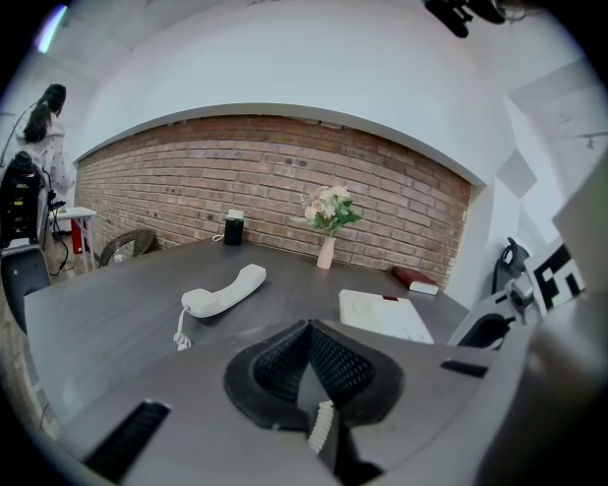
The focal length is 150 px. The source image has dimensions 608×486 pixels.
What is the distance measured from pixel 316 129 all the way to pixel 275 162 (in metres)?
0.271

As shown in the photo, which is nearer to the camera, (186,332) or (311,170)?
(186,332)

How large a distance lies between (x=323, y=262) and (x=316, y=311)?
1.012 ft

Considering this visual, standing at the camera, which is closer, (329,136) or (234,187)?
(329,136)

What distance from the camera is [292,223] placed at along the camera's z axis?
2.409 feet

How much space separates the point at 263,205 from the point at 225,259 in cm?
36.2

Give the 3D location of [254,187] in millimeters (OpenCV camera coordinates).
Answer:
(-255, -286, 717)

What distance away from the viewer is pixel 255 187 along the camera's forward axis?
2.352ft

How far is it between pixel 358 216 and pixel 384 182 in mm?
292

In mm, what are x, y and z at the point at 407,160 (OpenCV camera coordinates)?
(554, -443, 638)

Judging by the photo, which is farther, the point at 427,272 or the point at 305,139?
the point at 427,272

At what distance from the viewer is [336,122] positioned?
0.582 m

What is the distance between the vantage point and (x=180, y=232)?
0.781 m

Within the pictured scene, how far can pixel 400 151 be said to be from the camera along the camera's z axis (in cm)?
63.1

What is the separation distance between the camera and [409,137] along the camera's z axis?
0.505 m

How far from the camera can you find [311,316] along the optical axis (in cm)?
28.4

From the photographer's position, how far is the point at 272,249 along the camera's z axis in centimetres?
72.6
